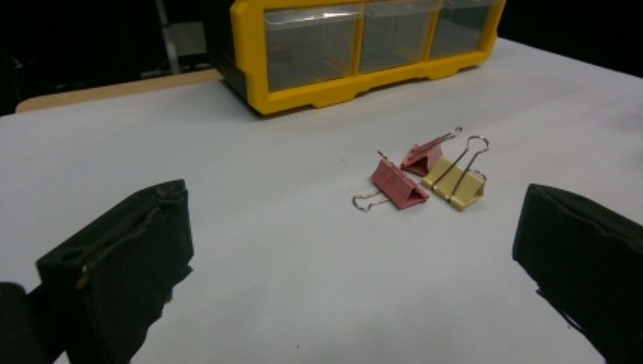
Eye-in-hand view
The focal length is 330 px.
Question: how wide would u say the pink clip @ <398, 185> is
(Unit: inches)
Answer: Somewhere near 0.9in.

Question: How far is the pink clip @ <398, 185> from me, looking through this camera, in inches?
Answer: 10.1in or so.

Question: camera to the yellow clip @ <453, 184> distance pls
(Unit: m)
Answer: Approximately 0.262m.

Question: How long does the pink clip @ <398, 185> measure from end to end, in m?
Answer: That's around 0.043m.

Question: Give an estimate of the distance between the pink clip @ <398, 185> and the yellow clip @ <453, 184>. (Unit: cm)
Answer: approx 4.6cm

